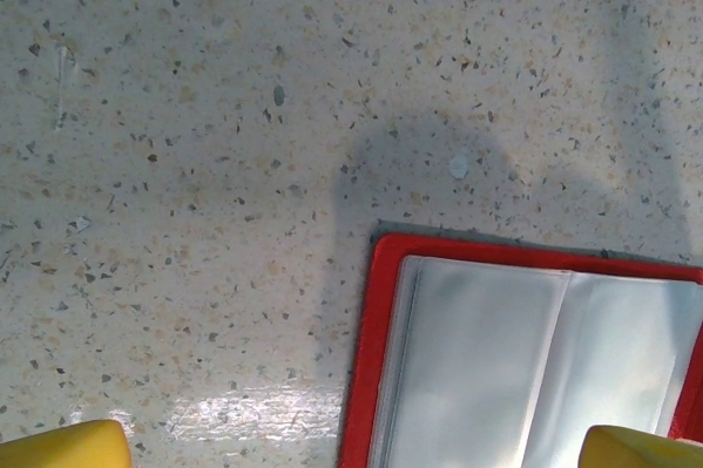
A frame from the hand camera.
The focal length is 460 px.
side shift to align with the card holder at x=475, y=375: right by 4.4 cm
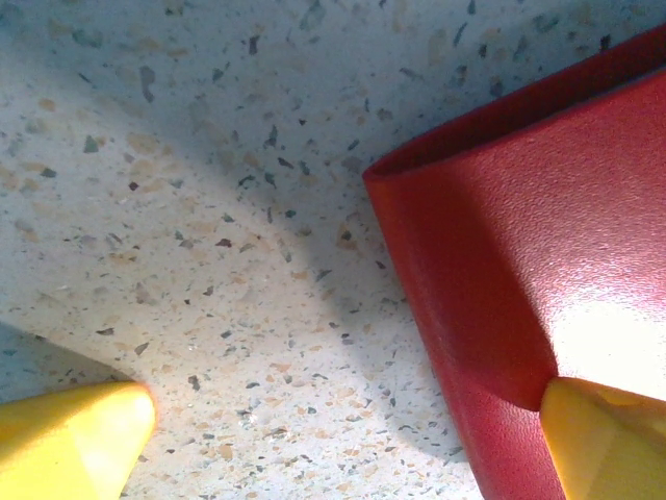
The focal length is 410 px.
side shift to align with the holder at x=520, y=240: right by 3.1 cm
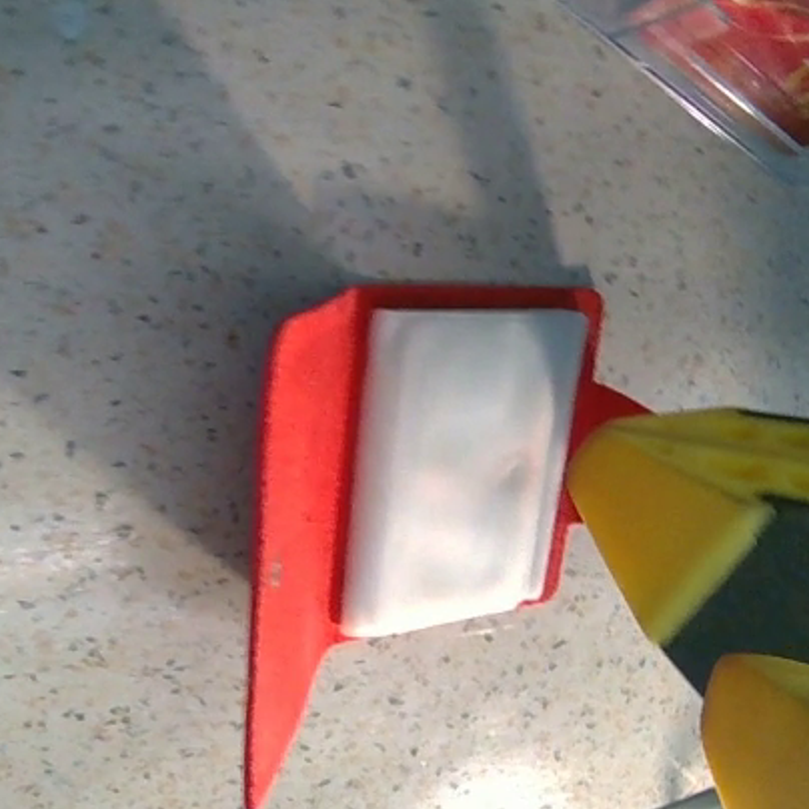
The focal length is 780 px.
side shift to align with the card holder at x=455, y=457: right by 4.0 cm
